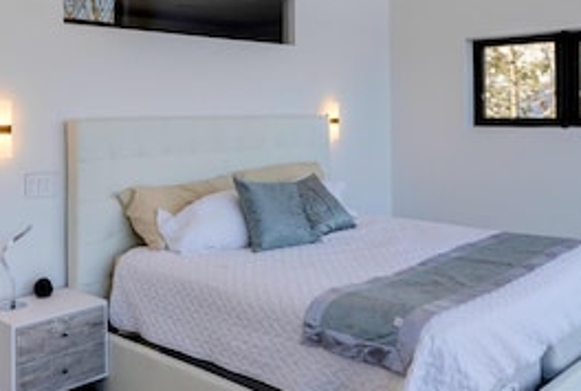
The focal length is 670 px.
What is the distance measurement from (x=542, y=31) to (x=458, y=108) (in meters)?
0.84

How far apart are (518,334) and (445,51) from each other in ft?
11.2

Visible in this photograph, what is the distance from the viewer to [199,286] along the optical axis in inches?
118

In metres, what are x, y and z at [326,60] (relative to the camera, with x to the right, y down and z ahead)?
(0.27, -1.04, 5.21)

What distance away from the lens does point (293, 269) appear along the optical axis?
121 inches

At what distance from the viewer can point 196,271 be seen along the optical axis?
312cm

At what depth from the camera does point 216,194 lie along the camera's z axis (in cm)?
382

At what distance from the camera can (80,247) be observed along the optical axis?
352 centimetres

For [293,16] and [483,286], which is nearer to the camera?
[483,286]

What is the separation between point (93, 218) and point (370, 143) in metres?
2.79

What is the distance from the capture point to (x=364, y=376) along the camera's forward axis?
2329 mm

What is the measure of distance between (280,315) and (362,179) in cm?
312

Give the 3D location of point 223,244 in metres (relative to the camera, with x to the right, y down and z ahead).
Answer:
(-0.36, 0.26, 3.55)

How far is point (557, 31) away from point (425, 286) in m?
2.99

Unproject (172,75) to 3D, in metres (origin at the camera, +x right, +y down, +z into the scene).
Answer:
(-0.72, -0.73, 4.09)

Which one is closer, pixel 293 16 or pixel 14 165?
pixel 14 165

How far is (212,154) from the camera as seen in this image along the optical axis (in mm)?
4225

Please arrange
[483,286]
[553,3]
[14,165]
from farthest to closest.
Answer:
1. [553,3]
2. [14,165]
3. [483,286]

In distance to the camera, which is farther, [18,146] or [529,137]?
[529,137]

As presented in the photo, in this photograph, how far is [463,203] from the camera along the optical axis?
18.0ft

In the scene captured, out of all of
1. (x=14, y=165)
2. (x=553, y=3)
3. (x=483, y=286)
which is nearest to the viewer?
(x=483, y=286)

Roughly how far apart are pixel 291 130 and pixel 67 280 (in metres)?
1.95

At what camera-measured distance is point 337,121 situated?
17.5 ft
